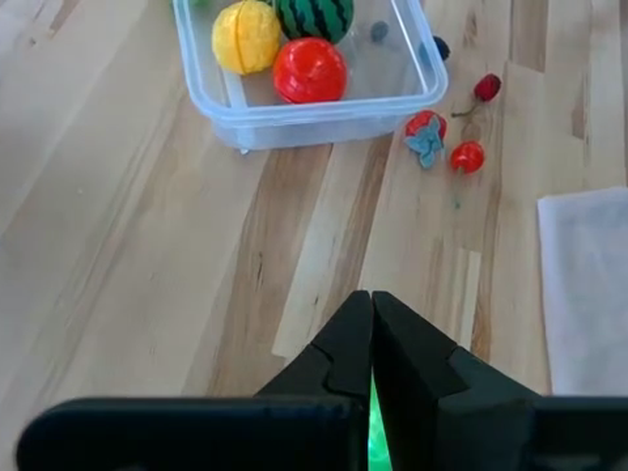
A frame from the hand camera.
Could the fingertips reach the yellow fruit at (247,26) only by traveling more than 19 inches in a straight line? no
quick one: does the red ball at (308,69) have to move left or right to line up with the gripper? right
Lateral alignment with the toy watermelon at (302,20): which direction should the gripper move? left
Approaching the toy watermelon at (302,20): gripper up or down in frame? up
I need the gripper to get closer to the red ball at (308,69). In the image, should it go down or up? up
